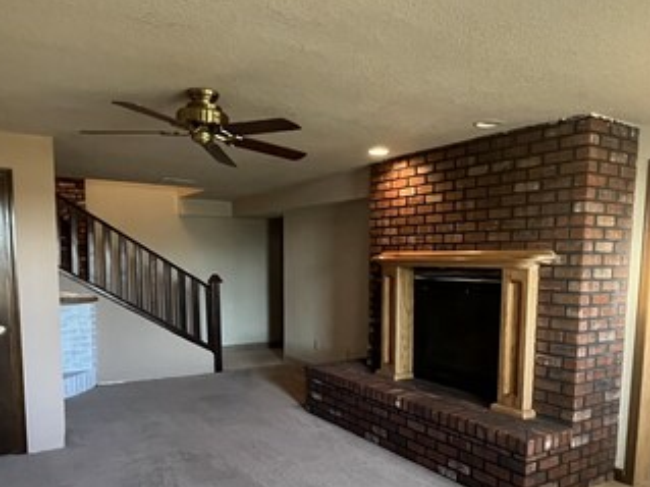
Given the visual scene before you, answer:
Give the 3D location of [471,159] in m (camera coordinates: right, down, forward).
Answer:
(1.08, -0.58, 3.99)

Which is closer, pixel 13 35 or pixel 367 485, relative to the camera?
pixel 13 35

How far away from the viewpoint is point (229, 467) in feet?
11.5

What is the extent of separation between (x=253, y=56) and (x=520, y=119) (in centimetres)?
180

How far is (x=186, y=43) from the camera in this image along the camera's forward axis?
2.26m

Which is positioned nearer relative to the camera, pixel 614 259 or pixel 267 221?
pixel 614 259

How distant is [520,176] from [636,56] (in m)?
1.34

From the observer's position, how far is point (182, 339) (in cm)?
646

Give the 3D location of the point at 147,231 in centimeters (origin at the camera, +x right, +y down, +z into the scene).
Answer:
(-255, -12, 783)

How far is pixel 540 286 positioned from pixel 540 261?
19cm

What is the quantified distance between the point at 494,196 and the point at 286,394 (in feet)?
9.98

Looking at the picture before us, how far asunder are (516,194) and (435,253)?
74cm

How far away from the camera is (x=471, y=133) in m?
3.82

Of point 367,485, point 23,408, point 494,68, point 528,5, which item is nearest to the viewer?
point 528,5

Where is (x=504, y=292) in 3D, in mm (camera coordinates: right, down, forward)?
(1198, 347, 3504)

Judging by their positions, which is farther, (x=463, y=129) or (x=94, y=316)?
(x=94, y=316)

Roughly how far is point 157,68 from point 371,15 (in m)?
1.05

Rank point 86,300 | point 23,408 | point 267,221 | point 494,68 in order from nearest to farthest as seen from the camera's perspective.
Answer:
point 494,68, point 23,408, point 86,300, point 267,221

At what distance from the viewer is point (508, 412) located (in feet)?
10.9

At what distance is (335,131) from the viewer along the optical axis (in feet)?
12.3

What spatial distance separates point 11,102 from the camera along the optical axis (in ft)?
10.2

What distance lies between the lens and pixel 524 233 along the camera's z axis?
3547 mm

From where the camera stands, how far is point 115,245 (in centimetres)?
683
